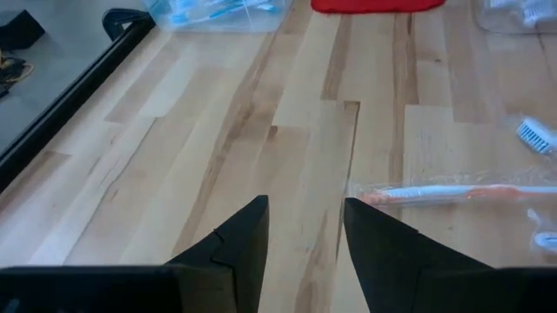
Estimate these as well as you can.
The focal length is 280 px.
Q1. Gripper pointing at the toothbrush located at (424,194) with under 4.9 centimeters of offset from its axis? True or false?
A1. False

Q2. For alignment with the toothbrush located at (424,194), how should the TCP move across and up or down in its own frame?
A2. Right by 10.3 centimeters; down by 4.7 centimeters

